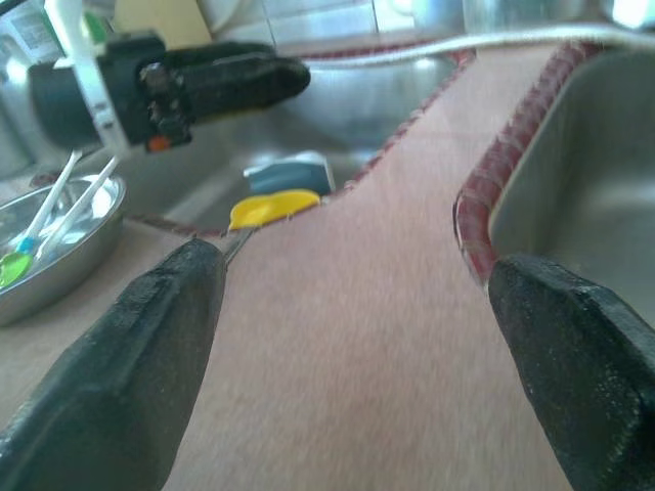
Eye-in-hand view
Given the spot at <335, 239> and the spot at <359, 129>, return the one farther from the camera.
The spot at <359, 129>
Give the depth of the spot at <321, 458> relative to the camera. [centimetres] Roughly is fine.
13 centimetres
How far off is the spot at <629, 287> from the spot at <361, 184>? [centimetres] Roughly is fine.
24 centimetres
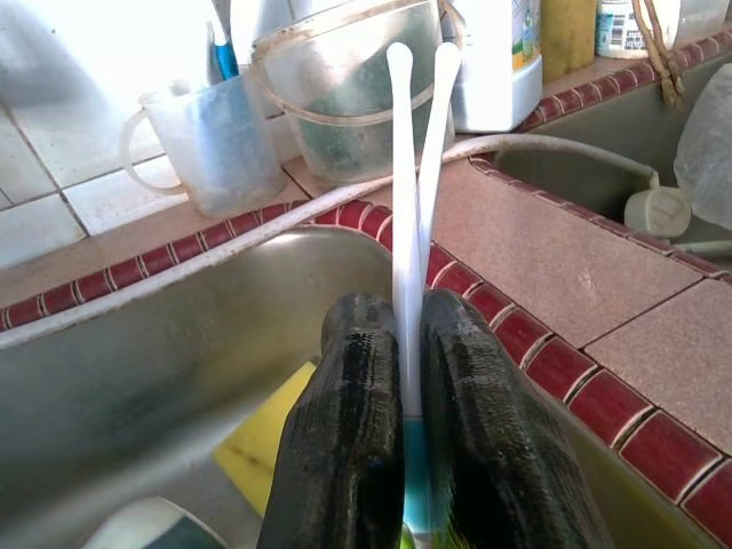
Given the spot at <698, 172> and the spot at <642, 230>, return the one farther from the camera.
The spot at <642, 230>
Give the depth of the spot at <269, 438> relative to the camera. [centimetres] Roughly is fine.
30 centimetres
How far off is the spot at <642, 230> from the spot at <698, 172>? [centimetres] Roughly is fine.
7 centimetres
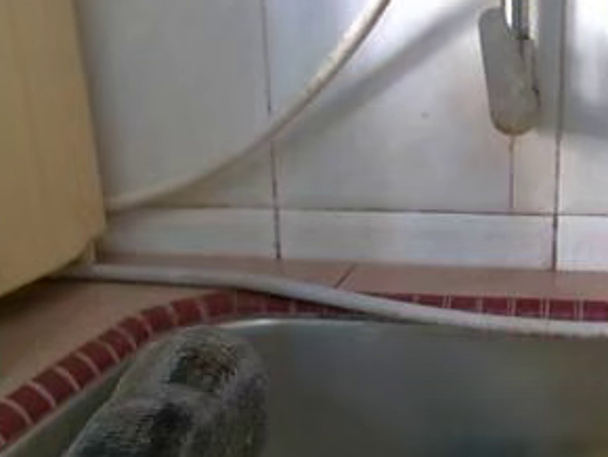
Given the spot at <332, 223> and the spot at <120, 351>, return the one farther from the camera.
The spot at <332, 223>
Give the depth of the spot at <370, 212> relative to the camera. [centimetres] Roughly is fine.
56 centimetres
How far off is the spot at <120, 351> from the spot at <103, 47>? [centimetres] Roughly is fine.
23 centimetres
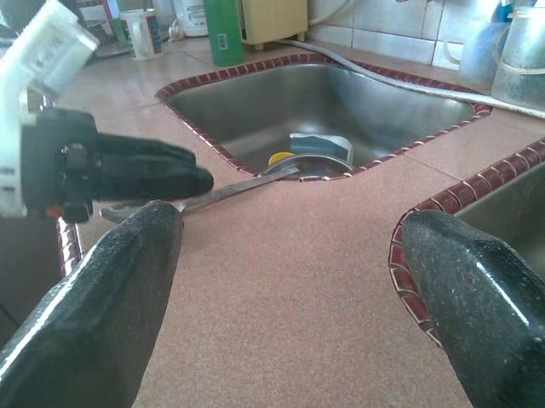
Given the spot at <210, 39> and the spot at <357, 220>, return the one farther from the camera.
The spot at <210, 39>
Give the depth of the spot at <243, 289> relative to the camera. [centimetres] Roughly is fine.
20 centimetres
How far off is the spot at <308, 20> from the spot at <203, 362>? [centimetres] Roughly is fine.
76 centimetres
